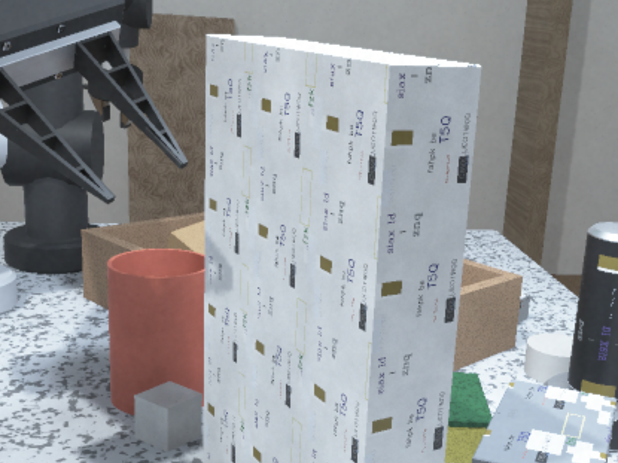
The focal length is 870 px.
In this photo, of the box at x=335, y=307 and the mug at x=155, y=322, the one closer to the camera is the box.
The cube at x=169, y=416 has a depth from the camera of 63.1 cm.
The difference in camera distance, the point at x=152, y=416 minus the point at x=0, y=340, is -19.5 cm.
